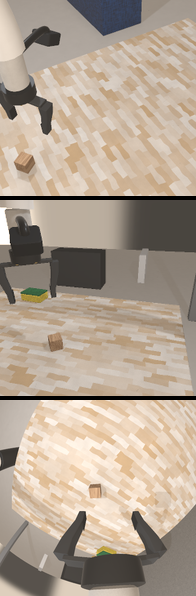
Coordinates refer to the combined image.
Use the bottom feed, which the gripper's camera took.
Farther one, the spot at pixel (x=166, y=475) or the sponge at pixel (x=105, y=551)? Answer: sponge at pixel (x=105, y=551)
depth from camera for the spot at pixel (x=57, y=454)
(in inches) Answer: 9.9
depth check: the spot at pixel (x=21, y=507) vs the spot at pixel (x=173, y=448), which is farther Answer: spot at pixel (x=21, y=507)
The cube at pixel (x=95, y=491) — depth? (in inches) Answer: 10.3
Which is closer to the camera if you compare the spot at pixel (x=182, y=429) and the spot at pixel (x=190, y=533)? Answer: spot at pixel (x=182, y=429)
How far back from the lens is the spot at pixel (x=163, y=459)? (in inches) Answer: 9.0
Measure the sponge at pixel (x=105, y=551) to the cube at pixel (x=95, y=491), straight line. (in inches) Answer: 11.7
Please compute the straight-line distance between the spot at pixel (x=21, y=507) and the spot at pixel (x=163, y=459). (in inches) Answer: 23.0
